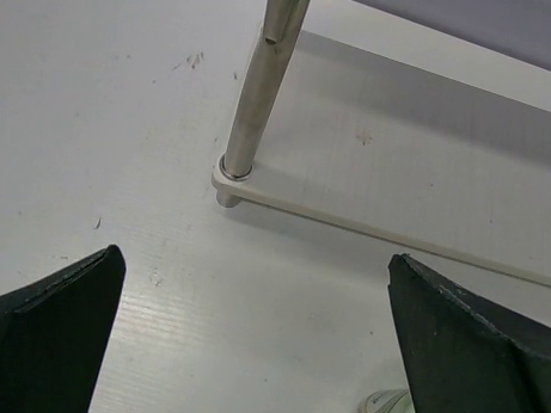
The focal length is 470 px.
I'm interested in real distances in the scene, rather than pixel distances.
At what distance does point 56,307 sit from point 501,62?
656mm

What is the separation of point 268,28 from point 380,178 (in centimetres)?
22.5

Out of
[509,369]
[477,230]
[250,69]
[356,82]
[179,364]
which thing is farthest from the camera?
[356,82]

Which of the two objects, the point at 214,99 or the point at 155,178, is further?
the point at 214,99

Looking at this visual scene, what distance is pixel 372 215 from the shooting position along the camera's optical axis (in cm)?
42.0

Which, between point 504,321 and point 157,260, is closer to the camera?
point 504,321

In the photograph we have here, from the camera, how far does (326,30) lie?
57.5 cm

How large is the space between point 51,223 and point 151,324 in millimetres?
129

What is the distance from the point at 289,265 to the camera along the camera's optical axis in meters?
0.455

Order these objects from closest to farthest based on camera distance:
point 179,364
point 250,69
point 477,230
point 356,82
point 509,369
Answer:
1. point 509,369
2. point 250,69
3. point 179,364
4. point 477,230
5. point 356,82

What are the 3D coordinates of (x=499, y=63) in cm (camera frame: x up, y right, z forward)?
(18.9, 29.6, 61.6)

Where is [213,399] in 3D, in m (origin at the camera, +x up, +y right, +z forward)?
(-0.165, -0.053, 0.397)

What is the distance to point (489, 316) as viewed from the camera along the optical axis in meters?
0.093

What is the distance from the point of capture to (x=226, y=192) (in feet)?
1.360

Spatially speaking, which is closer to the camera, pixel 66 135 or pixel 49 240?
pixel 49 240

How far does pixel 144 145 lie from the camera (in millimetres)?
470

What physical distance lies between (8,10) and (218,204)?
31.2 centimetres

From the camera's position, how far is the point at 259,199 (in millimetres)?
413

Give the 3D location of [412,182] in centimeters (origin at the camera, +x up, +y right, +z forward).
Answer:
(2.3, 13.0, 44.2)

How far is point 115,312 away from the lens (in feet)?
0.476

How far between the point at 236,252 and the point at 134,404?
0.516 ft

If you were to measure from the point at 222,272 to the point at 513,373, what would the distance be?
0.377 metres

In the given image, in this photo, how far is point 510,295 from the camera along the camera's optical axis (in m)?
0.492
